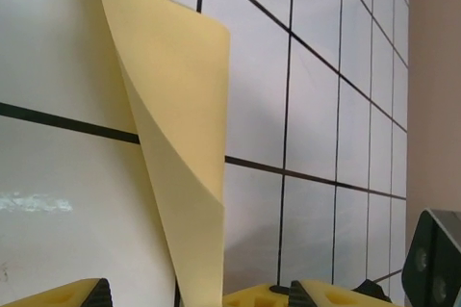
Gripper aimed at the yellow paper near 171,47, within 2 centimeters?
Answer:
No
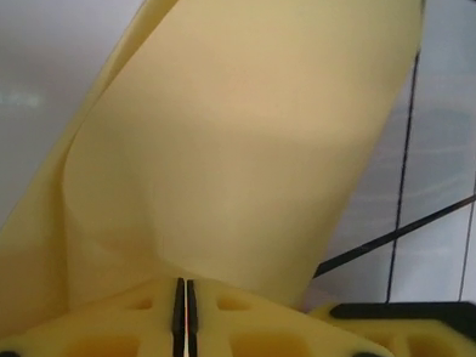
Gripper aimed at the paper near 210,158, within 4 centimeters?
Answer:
Yes
